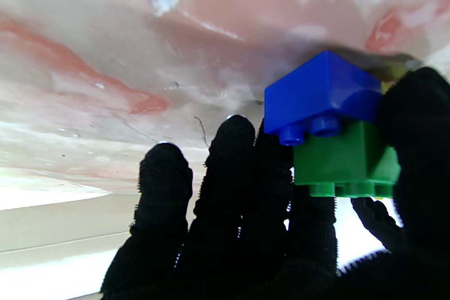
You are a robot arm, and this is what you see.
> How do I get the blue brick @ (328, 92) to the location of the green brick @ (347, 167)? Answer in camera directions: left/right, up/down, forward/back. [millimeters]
10 mm right, 24 mm down and 10 mm forward
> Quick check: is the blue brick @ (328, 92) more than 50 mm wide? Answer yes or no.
no
